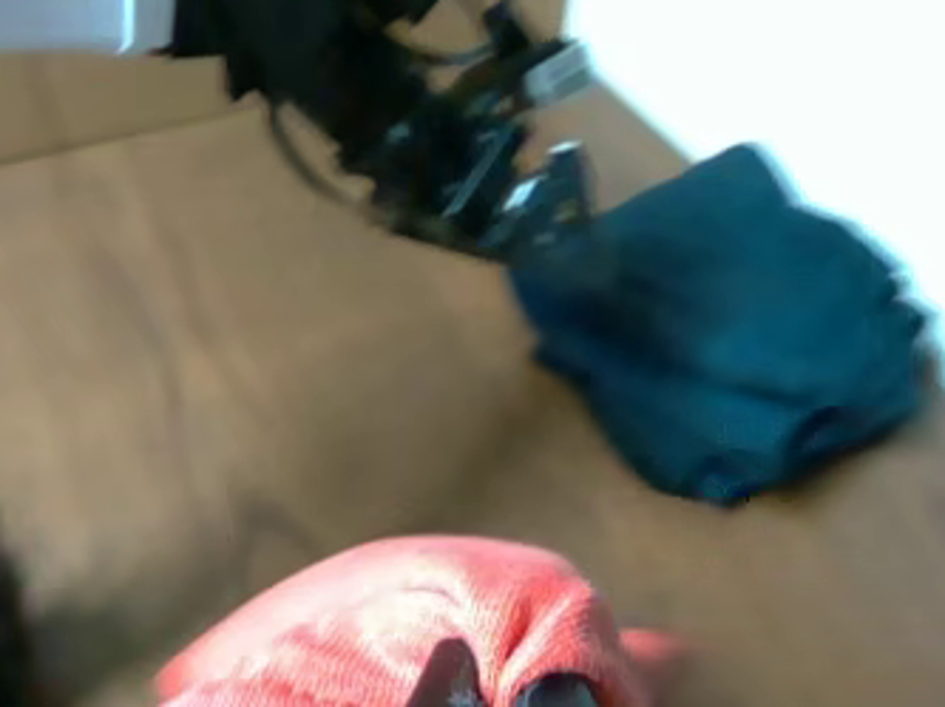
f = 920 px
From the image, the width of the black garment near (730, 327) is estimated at 24 cm.
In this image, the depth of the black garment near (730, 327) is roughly 67 cm.
